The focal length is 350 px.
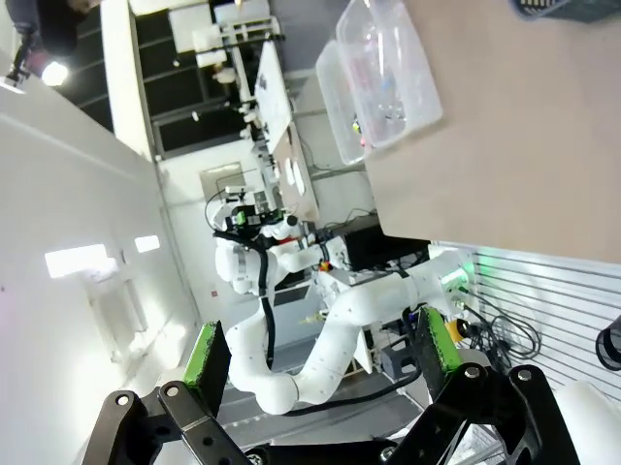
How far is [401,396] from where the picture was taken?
3.972m

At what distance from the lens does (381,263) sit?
7.133 feet

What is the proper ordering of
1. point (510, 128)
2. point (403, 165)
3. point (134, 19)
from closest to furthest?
point (510, 128) < point (403, 165) < point (134, 19)

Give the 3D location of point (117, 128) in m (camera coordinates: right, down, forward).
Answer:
(-2.738, -1.582, 4.316)

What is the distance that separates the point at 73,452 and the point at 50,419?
240mm

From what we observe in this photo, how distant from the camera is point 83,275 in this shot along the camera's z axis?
2.247 m

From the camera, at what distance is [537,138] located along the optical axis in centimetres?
44.7

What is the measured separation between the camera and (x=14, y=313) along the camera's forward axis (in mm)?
1344

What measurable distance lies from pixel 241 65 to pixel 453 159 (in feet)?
13.514

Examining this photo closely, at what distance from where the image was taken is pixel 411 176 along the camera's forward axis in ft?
2.879

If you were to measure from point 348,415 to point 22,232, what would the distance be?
12.762 feet

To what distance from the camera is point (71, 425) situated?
147.9 cm

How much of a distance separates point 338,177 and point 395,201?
197.5 cm

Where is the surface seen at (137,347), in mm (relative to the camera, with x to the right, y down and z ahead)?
(-1545, 957, 2781)

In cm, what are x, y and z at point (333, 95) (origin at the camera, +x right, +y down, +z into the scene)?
(7.1, -46.1, 106.1)

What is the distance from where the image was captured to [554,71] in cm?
36.7

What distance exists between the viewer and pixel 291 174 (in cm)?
287.2

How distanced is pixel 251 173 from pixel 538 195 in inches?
190.81

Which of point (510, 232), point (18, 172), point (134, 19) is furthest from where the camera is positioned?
point (134, 19)

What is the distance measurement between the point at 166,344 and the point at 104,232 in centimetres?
142.8

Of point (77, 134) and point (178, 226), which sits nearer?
point (77, 134)

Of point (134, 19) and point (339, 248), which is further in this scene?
point (134, 19)
